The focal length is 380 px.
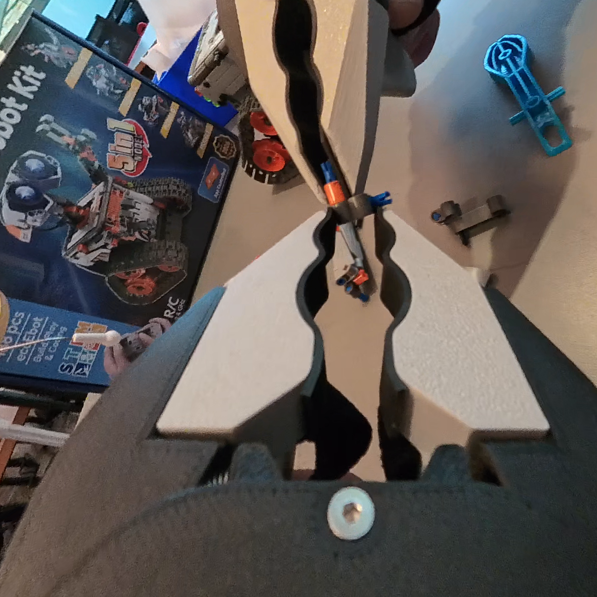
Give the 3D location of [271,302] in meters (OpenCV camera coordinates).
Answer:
(-0.005, 0.000, 0.092)

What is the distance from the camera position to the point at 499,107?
0.200 metres

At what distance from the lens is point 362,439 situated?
214mm

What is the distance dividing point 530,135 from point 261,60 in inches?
5.76

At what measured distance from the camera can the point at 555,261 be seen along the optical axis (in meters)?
0.156

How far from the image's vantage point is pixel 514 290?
0.168m

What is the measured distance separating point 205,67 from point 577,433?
1.094 ft

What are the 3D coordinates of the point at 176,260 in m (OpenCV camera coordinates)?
(-0.129, -0.047, 0.438)

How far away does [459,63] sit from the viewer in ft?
0.770

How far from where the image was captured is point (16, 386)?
369 mm

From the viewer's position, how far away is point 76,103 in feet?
1.256

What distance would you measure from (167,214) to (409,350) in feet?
1.330

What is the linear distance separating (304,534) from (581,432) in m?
0.047

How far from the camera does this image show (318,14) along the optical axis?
0.121 meters

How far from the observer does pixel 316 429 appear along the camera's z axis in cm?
22.9

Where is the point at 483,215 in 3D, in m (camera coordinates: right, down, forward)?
(0.098, -0.044, 0.181)
